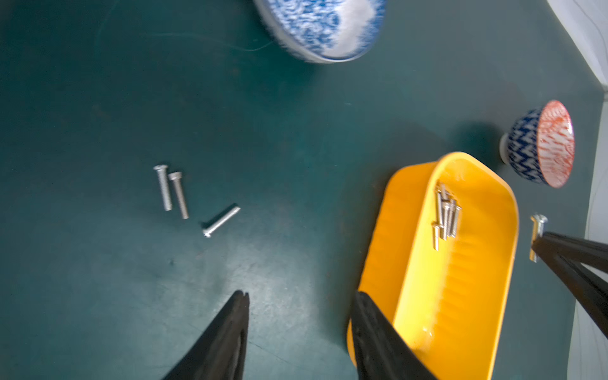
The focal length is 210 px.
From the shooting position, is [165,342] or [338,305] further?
[338,305]

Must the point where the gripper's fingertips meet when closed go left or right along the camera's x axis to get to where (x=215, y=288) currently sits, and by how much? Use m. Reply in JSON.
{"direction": "left", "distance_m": 0.072}

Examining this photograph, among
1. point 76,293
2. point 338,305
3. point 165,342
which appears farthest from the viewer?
point 338,305

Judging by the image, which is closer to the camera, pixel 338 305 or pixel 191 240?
pixel 191 240

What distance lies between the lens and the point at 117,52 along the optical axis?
0.15 meters

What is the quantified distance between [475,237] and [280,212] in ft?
0.84

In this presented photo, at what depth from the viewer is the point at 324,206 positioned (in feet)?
0.71

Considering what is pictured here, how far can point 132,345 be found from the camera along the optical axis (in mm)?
156

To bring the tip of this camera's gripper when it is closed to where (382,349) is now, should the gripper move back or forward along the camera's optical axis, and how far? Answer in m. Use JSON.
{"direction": "back", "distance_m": 0.032}

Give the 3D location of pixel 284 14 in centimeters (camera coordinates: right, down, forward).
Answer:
(-1.4, -13.9, 18.5)

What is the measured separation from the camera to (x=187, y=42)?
0.17 meters

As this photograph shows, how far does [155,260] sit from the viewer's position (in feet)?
0.53

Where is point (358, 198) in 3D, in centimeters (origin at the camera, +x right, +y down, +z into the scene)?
(6.3, 1.4, 23.2)

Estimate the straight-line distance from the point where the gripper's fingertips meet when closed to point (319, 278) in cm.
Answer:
12.7

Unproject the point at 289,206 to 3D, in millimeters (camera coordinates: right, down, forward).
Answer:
(-11, 19, 202)

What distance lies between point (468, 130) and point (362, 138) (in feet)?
0.62

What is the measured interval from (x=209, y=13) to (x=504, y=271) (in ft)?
1.26

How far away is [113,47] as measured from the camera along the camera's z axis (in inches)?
5.87

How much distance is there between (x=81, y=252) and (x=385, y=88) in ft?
1.00

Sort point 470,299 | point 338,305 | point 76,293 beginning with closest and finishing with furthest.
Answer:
point 76,293 → point 338,305 → point 470,299

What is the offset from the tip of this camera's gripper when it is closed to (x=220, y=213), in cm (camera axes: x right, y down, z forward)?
(-6.7, -2.8, 8.3)

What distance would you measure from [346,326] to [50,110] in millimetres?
297

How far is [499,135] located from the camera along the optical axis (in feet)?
1.10

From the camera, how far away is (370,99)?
23.7 cm

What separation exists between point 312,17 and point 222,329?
232mm

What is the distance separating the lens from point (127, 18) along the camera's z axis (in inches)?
5.99

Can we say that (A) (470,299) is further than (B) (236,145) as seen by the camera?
Yes
